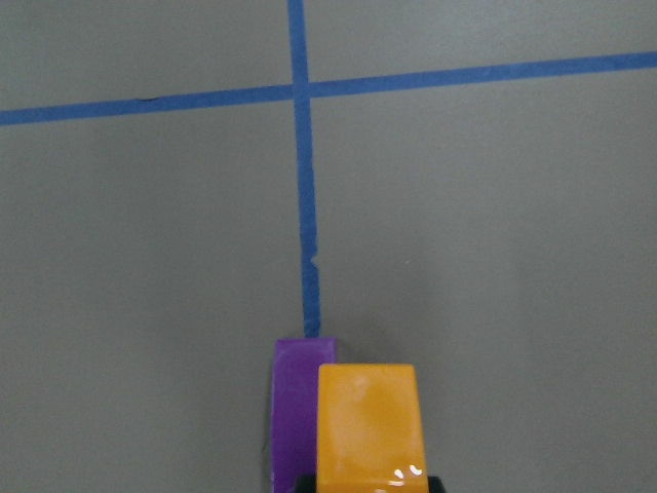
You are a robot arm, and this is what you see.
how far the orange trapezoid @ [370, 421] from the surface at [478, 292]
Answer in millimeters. 130mm
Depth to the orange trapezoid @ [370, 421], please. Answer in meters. 0.151m
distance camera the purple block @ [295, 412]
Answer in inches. 8.6in
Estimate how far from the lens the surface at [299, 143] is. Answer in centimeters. 27.9cm
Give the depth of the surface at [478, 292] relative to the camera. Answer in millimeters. 257mm
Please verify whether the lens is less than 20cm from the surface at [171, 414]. no
